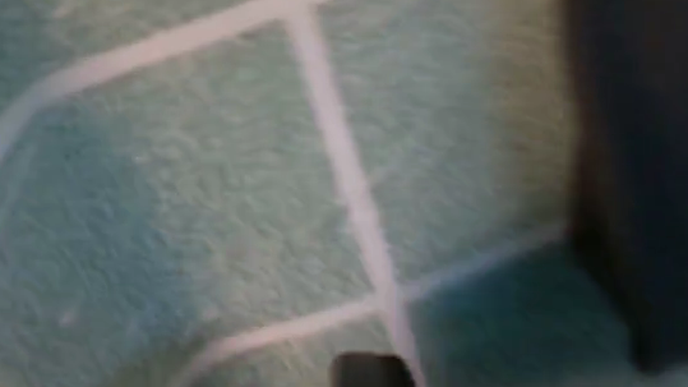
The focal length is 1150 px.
Input: Depth estimate for the point at (492, 121), please.
(A) 4.7 inches
(B) 6.9 inches
Output: (A) 4.7 inches
Input: Relative to the camera, is the point at (631, 314) nearer than the point at (686, 15)?
(A) Yes
(B) No
Output: (B) No
Input: How far does the camera sit from the point at (592, 174)?
(A) 8.5 inches
(B) 5.0 inches
Output: (B) 5.0 inches
Input: How far away does the point at (355, 383) sit from the point where this was shot?
(A) 8.6 inches
(B) 1.1 inches
(C) 2.2 inches
(D) 4.3 inches
Output: (D) 4.3 inches
Input: Is the point at (98, 215) in excess of 6 inches from the lens?
(A) Yes
(B) No
Output: (B) No
Input: Looking at this photo, what's the depth of the point at (317, 0)?
(A) 9.0 inches
(B) 4.1 inches
Output: (B) 4.1 inches
Input: Can you measure the point at (631, 314) to the point at (355, 383)?
(A) 3.4 inches
(B) 1.7 inches
(C) 6.5 inches
Output: (B) 1.7 inches
